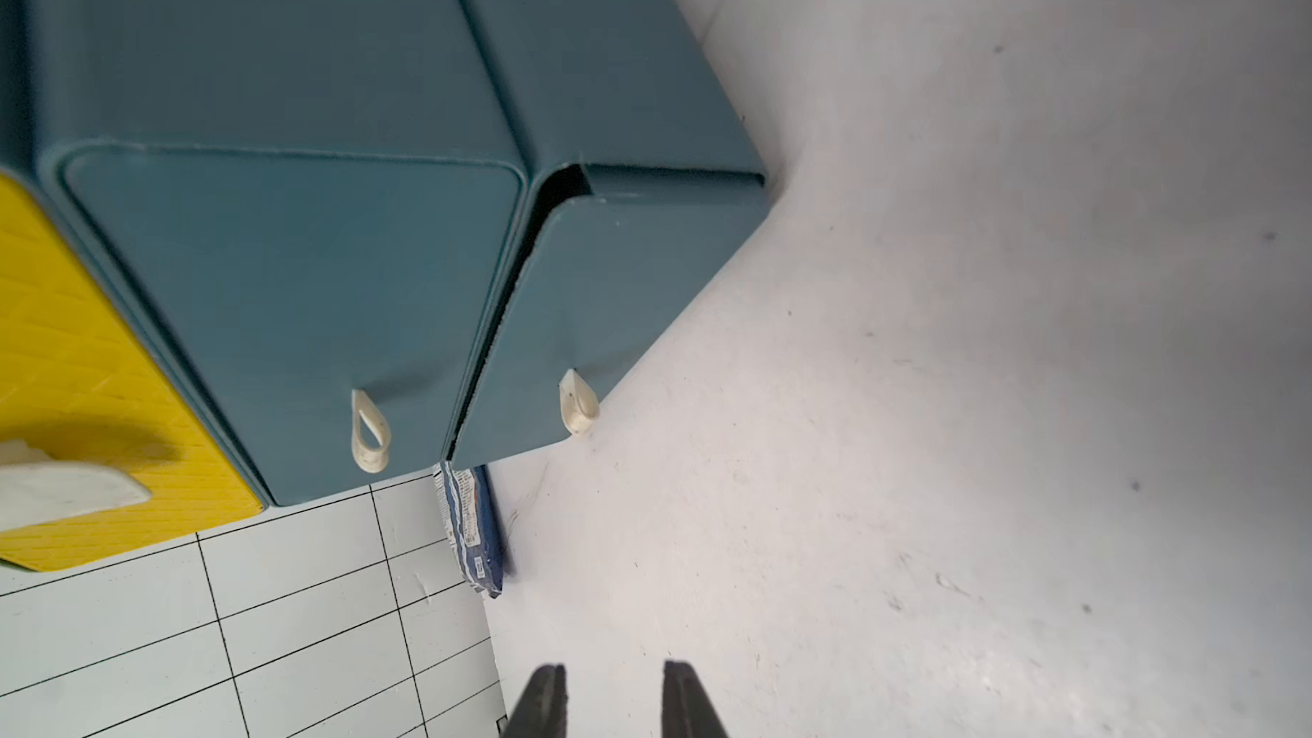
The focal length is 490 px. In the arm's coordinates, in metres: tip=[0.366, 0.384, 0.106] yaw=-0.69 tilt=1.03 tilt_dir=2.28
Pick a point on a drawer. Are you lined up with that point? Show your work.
Drawer: at (313, 281)
Where the gripper would land if lowered straight down: (878, 554)
Gap right in the picture ≈ -0.061 m
Gap up in the picture ≈ 0.070 m
Picture right, in the arm's axes = (cos(yaw), sin(yaw)) = (cos(-0.69), sin(-0.69)) = (0.771, -0.637)
Picture up, in the arm's axes = (-sin(yaw), cos(yaw)) = (0.637, 0.771)
Move = gap right × picture right + gap up × picture up = -0.061 × (0.771, -0.637) + 0.070 × (0.637, 0.771) = (-0.002, 0.093) m
New position = tip + move = (0.366, 0.384) + (-0.002, 0.093) = (0.364, 0.477) m
Distance to move = √((-0.002)² + 0.093²) = 0.093 m
Lined up (within 0.02 m)? 0.093 ≥ 0.02, so no
